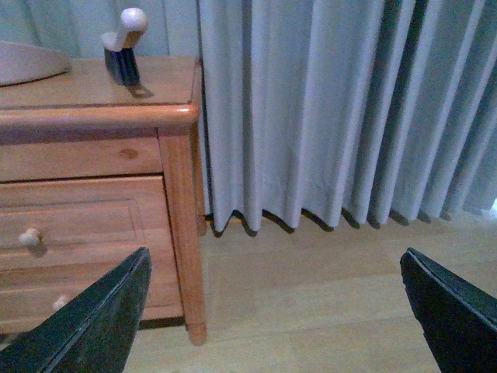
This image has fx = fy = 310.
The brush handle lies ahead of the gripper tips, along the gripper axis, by 389 millimeters.
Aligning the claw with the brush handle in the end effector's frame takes 163 millimeters to the left and 55 millimeters up.
